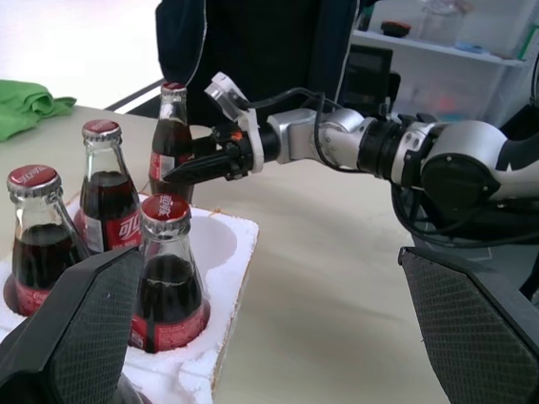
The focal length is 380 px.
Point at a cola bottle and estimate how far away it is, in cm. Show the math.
Position in the image: (171, 148)
Edges: (152, 142), (190, 142)
Size in the image = 190 - 152 = 38 px
True size ~ 4.2 cm
Distance from the camera = focal length * true size / size in the image = 380 * 4.2 / 38 = 42.0 cm
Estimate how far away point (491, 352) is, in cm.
6.6
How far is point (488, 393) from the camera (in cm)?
6.8
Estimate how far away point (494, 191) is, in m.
0.326
